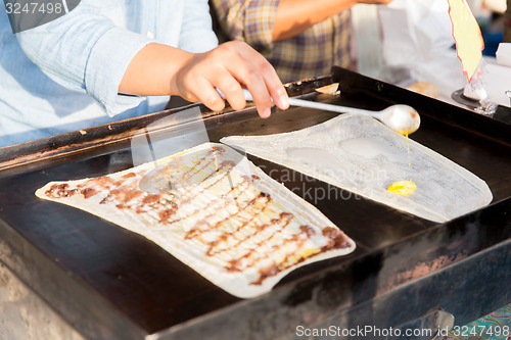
How far is the white plastic utensil from me, looking through this camera? roughly 43.1in
What is the distance between the camera and the crepe at (211, 216)? roughly 38.4in
Quick one: depth of the ladle handle at (321, 105)? roughly 41.2in
The surface at (119, 81) nearer to the lens than the surface at (246, 268)? nope
How far away from the viewer does the surface at (368, 168) sit? roughly 42.5in
Looking at this photo, what's the depth of the surface at (126, 50)? roughly 40.5in
Q: distance between the crepe at (211, 216) and the white plastic utensil at (386, 115)? roughly 10.9in
